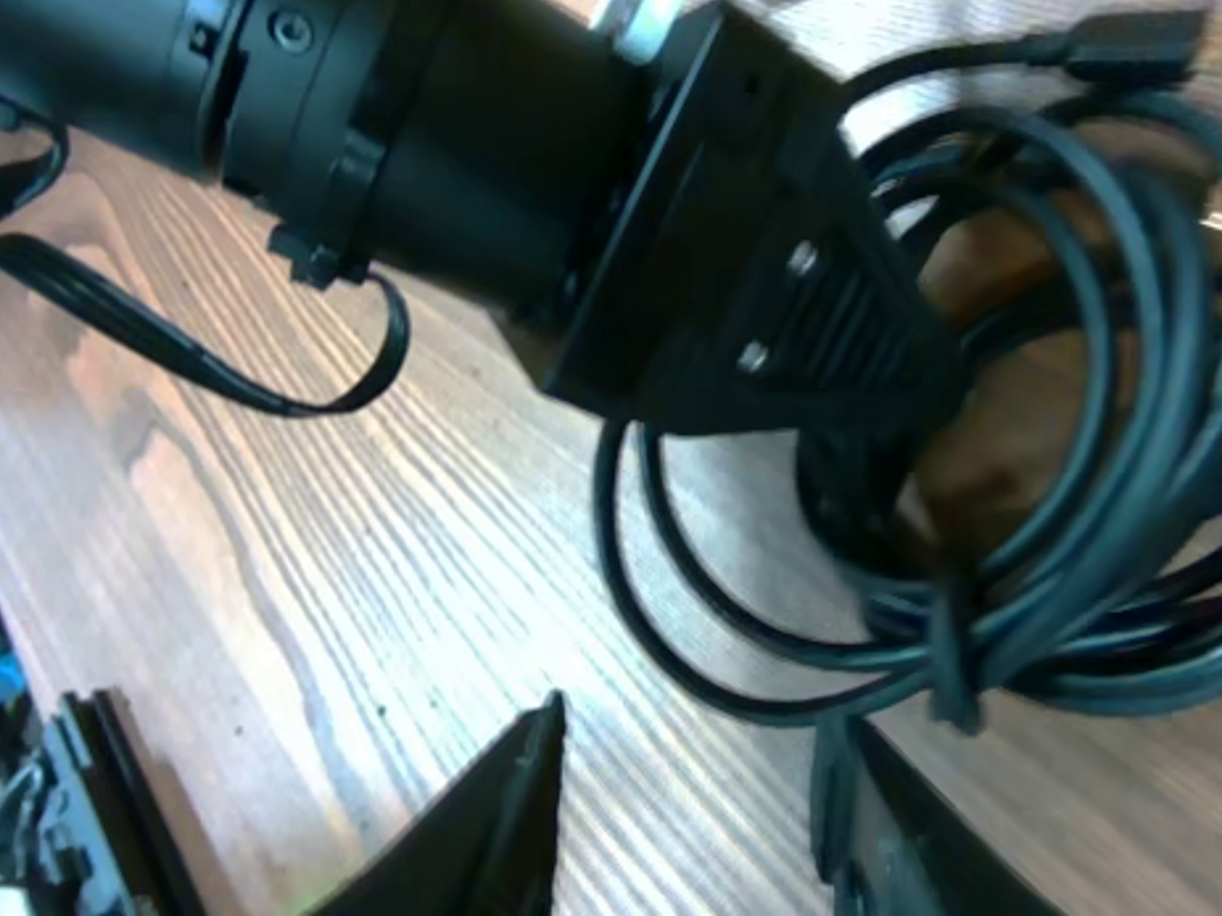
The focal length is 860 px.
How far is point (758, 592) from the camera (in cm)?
23.3
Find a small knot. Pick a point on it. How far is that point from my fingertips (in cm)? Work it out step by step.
Where the fingertips would meet: at (697, 753), depth ≈ 9.5 cm
Small knot: at (956, 706), depth ≈ 15.2 cm
Ahead = object depth - fingertip depth = 15.2 - 9.5 = 5.7 cm
Right of the fingertips ≈ 4.6 cm
Down from the fingertips ≈ 1.3 cm
Straight-line distance = √(ahead² + right² + down²) = √(5.7² + 4.6² + 1.3²) = 7.4 cm
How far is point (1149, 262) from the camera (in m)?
0.147
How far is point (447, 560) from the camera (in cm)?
30.1
